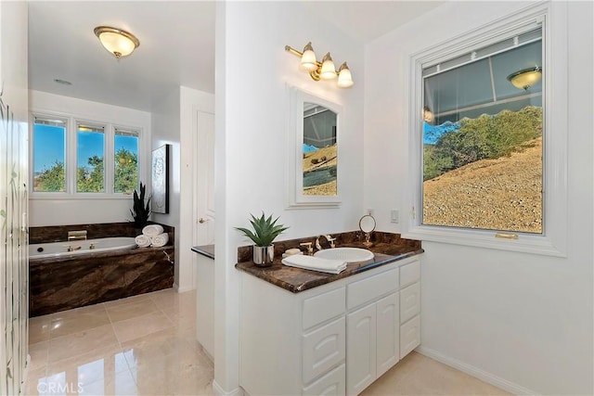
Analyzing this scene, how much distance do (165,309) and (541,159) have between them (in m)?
3.60

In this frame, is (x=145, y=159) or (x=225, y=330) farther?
(x=145, y=159)

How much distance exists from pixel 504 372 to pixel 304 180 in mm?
1872

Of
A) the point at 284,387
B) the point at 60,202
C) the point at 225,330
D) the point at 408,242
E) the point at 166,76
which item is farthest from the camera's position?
the point at 60,202

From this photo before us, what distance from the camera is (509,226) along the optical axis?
1795 millimetres

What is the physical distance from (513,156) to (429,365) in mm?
1628

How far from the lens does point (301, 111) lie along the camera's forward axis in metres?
1.98

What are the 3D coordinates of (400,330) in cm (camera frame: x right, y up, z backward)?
(74, -95, -188)

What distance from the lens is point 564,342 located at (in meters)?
1.54

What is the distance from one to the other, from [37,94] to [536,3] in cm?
540

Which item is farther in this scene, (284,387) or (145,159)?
(145,159)

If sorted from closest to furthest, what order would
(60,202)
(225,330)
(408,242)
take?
1. (225,330)
2. (408,242)
3. (60,202)

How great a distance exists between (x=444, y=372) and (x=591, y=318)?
935 millimetres

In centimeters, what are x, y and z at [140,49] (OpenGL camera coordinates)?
(-153, 145, -257)

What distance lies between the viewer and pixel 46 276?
2.81 meters

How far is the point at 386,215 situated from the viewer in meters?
2.37

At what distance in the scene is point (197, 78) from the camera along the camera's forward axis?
10.6ft

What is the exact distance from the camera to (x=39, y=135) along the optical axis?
3754 millimetres

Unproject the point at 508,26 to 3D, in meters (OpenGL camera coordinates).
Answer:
(1.42, 1.15, -1.77)

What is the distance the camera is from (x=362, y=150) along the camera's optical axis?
2520mm

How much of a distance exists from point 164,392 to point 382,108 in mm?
2727

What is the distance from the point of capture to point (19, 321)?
1.59 m

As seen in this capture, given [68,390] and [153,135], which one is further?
[153,135]
